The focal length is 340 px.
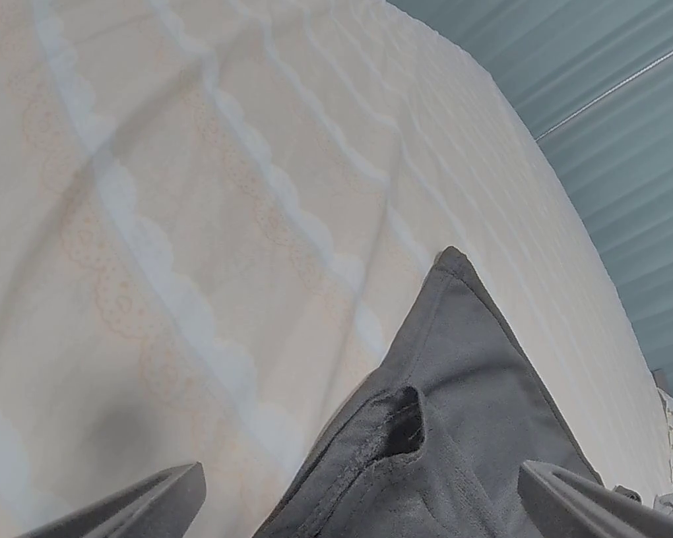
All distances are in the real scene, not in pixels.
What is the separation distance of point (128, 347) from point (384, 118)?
27.9 centimetres

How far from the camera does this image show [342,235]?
189 millimetres

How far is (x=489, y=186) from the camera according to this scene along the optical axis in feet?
1.40

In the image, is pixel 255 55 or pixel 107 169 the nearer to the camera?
pixel 107 169

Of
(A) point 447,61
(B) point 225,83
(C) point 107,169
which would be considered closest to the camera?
(C) point 107,169

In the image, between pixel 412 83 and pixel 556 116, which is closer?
pixel 412 83

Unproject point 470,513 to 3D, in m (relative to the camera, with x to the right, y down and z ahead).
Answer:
(0.069, 0.127, 0.144)

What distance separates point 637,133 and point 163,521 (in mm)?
1732

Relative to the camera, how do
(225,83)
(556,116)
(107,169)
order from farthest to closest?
(556,116) → (225,83) → (107,169)

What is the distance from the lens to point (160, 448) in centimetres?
9.4

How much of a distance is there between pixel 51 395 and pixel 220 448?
57 millimetres

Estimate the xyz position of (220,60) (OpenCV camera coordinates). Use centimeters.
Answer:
(-7.2, -12.8, 18.9)

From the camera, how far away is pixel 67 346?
0.297 ft

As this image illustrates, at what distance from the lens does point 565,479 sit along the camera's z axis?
0.218ft

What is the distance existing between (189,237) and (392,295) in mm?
115

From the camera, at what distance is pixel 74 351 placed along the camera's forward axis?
3.60 inches

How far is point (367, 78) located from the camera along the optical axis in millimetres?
321

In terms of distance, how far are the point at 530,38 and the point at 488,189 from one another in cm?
130.5

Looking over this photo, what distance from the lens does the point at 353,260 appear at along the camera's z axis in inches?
7.29

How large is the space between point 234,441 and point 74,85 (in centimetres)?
16.6

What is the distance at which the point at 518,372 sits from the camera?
24.0cm

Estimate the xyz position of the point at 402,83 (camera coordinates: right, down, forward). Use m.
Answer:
(0.076, -0.222, 0.380)

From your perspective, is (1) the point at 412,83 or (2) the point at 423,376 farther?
(1) the point at 412,83
